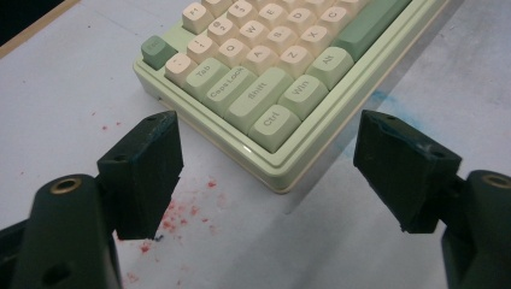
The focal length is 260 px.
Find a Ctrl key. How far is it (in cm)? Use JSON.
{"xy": [275, 125], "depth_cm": 12.8}
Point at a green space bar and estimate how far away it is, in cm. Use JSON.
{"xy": [363, 31], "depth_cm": 14.5}
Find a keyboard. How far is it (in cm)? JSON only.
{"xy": [265, 69], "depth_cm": 15.2}
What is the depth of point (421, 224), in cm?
7.9
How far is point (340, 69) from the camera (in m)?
0.14
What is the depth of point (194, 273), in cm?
13.1
